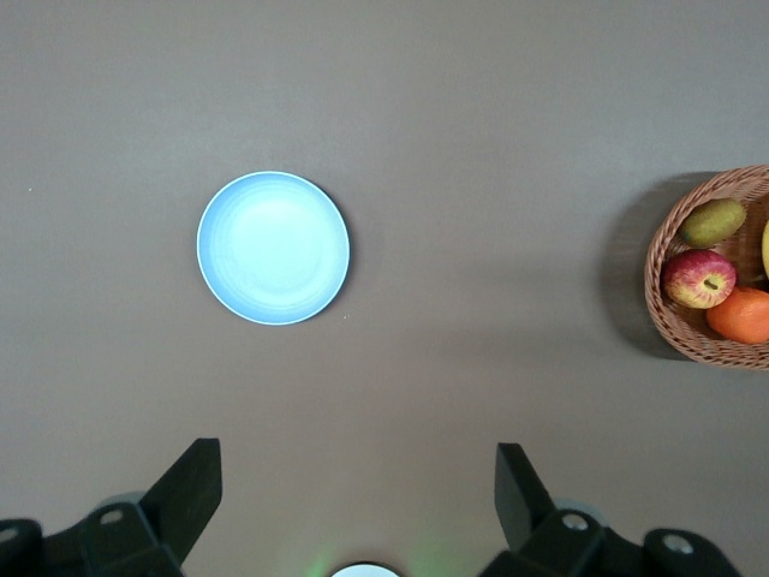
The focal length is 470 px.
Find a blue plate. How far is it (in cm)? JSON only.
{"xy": [273, 241], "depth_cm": 61.8}
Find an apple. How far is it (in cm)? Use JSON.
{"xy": [698, 277], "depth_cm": 54.4}
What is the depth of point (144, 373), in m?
0.663
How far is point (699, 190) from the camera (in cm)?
53.5
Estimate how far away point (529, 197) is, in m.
0.605
